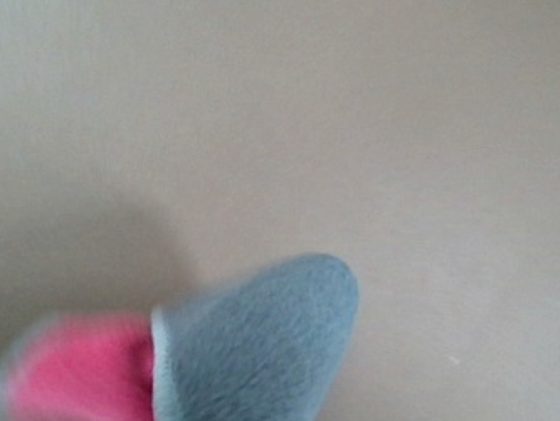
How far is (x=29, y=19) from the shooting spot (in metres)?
0.25

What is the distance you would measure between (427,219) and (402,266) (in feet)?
0.08

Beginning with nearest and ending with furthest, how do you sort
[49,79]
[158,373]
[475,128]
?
[158,373], [49,79], [475,128]

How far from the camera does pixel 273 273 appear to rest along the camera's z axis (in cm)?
18.2

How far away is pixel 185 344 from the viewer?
167 mm

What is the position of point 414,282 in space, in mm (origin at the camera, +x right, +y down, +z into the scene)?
(64, 34, 304)

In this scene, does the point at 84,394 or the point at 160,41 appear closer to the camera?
the point at 84,394

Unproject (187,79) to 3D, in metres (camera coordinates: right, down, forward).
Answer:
(-0.036, -0.051, 0.267)

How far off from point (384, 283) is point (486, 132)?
3.40 inches

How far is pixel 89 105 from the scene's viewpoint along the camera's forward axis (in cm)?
25.7

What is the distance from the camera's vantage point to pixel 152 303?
269 mm

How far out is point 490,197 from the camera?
0.31m

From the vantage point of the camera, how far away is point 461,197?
30.7 cm

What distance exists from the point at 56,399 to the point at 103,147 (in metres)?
0.10

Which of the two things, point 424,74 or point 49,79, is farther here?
point 424,74

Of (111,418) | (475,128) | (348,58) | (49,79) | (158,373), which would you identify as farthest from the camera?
(475,128)

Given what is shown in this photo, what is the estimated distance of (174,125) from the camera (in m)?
0.27

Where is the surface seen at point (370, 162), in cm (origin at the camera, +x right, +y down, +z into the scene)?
(4.1, -2.1, 29.2)

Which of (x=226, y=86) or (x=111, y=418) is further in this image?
(x=226, y=86)

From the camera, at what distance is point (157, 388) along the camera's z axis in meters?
0.16

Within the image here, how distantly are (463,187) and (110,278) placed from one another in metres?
0.17

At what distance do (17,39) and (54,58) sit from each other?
0.01 m

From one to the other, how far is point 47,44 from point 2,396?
135mm
